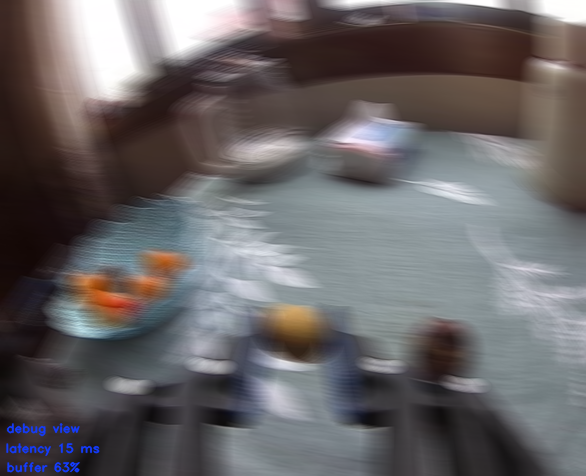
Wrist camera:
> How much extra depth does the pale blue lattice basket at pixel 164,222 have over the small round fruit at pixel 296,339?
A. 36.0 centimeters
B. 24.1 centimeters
B
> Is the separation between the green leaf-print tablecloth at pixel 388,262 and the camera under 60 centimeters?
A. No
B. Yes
B
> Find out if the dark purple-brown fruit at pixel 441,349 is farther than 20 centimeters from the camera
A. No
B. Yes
A
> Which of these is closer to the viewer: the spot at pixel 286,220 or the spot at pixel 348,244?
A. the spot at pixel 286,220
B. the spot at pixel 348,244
B
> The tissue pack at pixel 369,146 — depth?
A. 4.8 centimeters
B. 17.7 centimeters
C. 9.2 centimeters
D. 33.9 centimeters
D
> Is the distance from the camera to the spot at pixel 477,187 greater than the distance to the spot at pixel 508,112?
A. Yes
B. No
B
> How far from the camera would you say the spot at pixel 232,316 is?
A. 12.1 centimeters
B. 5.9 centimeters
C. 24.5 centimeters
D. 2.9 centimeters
C
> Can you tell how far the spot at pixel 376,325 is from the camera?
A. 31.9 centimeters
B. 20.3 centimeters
B
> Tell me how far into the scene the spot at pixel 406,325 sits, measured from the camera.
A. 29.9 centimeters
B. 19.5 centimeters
B
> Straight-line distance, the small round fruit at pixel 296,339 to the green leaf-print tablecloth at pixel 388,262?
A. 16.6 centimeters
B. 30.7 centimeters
A
